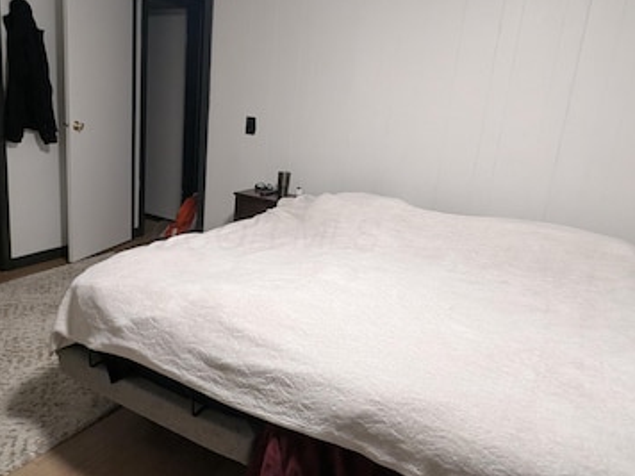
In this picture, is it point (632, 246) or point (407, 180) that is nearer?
point (632, 246)

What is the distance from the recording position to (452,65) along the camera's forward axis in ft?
9.50

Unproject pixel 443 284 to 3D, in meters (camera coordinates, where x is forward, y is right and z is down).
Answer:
(2.06, 0.48, 0.18)

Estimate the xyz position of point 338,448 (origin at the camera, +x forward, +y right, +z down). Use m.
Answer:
(1.36, 0.05, 0.55)

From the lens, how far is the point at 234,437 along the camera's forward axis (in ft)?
4.92

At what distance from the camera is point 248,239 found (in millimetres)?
2427

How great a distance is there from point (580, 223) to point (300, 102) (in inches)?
68.7

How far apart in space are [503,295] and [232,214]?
220cm

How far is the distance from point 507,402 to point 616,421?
8.8 inches

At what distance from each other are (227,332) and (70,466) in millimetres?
919

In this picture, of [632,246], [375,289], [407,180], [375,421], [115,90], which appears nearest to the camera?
[375,421]

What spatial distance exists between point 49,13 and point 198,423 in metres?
3.19

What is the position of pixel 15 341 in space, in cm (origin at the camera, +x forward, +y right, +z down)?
(252, -158, 54)

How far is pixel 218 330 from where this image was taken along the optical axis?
4.88ft

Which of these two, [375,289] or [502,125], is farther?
[502,125]

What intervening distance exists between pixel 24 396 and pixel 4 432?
0.78ft

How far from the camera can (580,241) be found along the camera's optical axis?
242cm

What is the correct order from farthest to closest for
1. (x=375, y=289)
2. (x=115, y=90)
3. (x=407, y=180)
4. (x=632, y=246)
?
1. (x=115, y=90)
2. (x=407, y=180)
3. (x=632, y=246)
4. (x=375, y=289)

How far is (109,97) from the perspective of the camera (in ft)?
12.2

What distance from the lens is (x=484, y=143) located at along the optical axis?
289 cm

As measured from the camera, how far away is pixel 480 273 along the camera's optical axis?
226 centimetres

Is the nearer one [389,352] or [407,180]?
[389,352]

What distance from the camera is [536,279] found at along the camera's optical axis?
225cm
